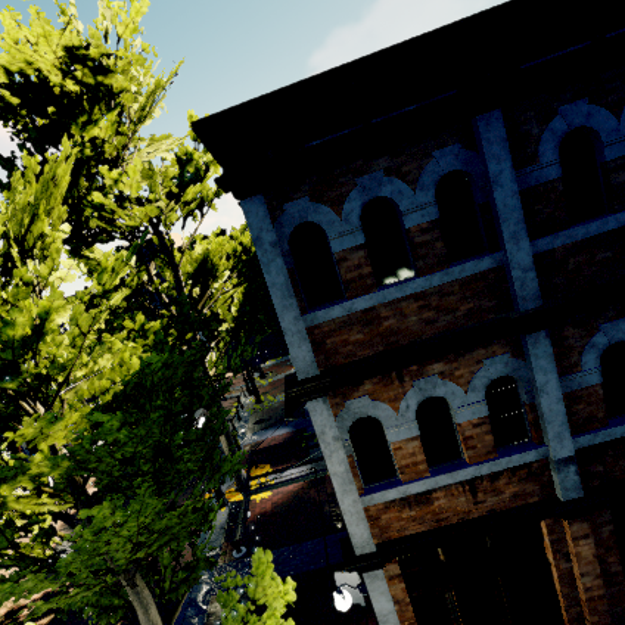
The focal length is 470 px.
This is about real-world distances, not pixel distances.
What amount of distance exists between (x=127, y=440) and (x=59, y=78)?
11.1m

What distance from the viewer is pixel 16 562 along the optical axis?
15.8ft

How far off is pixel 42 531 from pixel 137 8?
1279cm

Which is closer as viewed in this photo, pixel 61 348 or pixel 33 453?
pixel 61 348

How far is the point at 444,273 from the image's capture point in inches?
253

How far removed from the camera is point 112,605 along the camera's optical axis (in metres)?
6.80

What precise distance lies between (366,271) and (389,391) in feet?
5.56

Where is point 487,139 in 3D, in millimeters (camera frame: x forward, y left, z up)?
(6179, -2072, 2054)

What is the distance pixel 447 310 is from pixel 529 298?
1.01 metres

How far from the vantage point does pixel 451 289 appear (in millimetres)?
6544

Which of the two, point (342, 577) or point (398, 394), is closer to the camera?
point (398, 394)

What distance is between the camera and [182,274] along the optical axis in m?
15.7

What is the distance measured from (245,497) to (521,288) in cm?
760

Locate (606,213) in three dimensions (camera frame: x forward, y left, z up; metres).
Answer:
(6.69, -3.76, 1.24)

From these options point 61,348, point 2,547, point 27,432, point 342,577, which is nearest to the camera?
point 27,432

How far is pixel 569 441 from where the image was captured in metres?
6.75

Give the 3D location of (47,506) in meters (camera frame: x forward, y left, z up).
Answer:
(5.36, 3.29, -2.41)

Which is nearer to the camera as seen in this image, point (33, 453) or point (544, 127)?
point (544, 127)

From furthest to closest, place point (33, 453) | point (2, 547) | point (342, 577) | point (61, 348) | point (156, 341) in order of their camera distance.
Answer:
1. point (33, 453)
2. point (342, 577)
3. point (61, 348)
4. point (156, 341)
5. point (2, 547)

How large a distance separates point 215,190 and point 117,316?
19.0 ft

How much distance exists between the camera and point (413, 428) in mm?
6748

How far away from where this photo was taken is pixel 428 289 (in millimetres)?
6527

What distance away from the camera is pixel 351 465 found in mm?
6784
